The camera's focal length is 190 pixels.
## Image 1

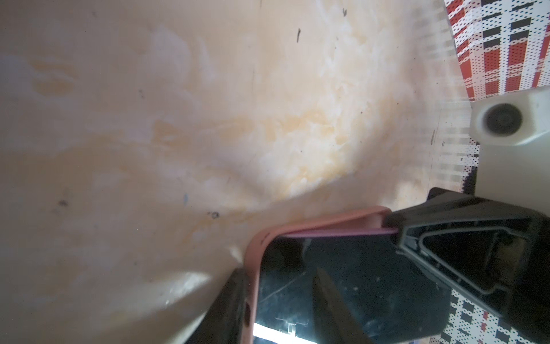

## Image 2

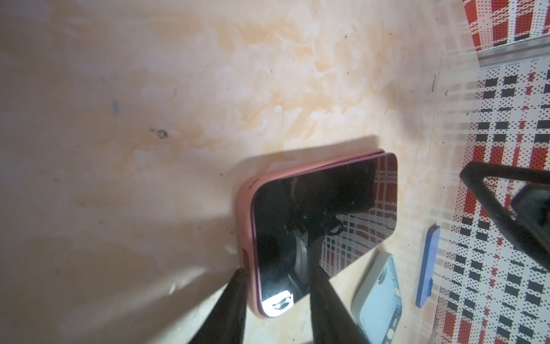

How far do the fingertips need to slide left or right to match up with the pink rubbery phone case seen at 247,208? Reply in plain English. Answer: Roughly 0.5 in to the left for the pink rubbery phone case seen at 247,208.
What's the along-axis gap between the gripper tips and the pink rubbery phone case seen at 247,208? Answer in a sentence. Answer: I'd say 0.4 in.
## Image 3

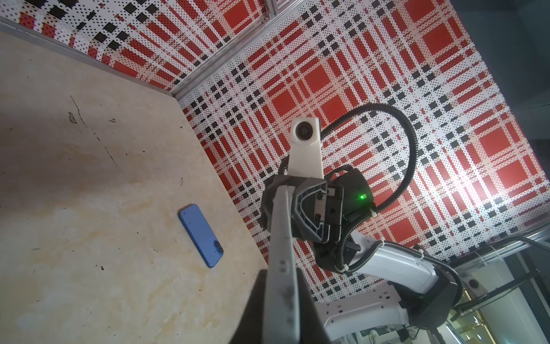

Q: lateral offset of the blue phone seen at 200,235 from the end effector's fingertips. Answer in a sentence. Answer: That's 7.3 in to the left.
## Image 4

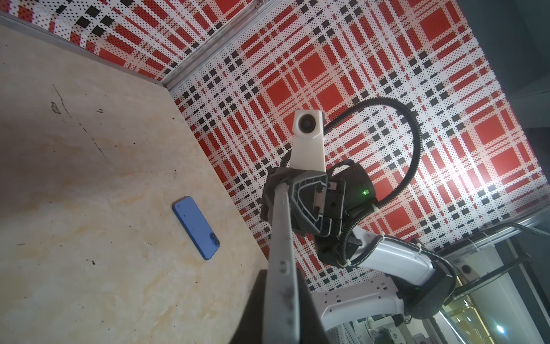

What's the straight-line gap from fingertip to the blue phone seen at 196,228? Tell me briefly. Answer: Something like 16.7 in.
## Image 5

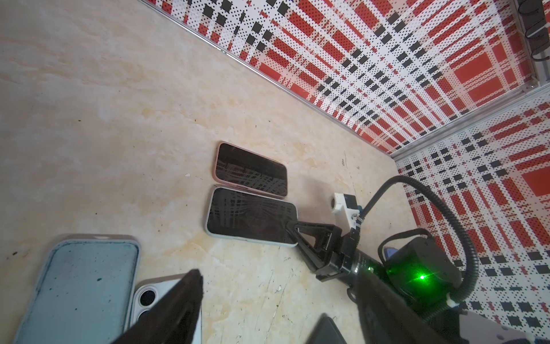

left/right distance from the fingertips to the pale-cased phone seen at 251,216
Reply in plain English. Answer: 1.7 in to the left to line up with the pale-cased phone seen at 251,216.
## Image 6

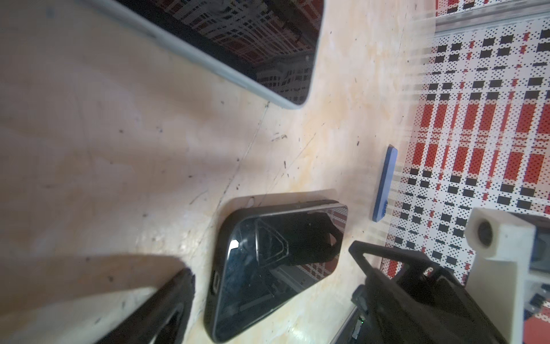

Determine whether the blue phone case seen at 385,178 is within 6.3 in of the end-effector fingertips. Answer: No
